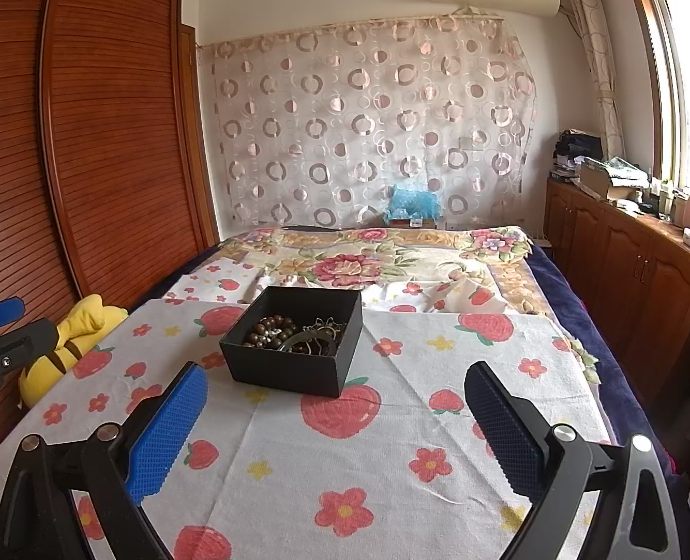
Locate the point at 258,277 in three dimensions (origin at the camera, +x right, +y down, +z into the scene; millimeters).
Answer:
(-323, -8, 1169)

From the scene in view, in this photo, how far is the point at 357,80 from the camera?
179.2 centimetres

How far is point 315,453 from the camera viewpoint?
0.821 ft

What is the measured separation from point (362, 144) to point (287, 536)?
212.4cm

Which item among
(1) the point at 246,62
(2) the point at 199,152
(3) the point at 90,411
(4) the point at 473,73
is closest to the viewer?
(3) the point at 90,411

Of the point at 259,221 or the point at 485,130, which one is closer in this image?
the point at 485,130

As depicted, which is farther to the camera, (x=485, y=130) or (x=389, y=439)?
(x=485, y=130)

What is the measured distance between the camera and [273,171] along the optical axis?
7.093ft

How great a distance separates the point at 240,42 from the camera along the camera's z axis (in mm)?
1741

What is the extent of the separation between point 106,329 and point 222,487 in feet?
1.957

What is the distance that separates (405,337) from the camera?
0.390m

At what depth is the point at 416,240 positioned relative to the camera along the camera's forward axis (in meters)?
1.399

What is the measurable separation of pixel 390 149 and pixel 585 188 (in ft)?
4.201

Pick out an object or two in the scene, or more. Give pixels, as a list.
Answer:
- brown bead bracelet [269, 330]

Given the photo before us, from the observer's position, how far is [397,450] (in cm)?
24.7

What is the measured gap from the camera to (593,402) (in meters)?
0.243

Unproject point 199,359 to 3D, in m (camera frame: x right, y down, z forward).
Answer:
(-0.187, 0.103, 0.372)

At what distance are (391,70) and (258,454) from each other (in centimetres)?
215.0
